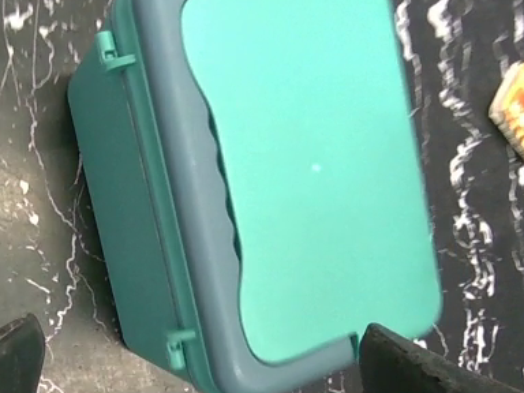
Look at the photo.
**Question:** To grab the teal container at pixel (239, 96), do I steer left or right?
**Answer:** My answer: right.

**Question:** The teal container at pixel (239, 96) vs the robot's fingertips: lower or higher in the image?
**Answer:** The teal container at pixel (239, 96) is higher in the image.

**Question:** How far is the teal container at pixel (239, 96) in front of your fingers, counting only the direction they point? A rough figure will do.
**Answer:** Still 5 inches.

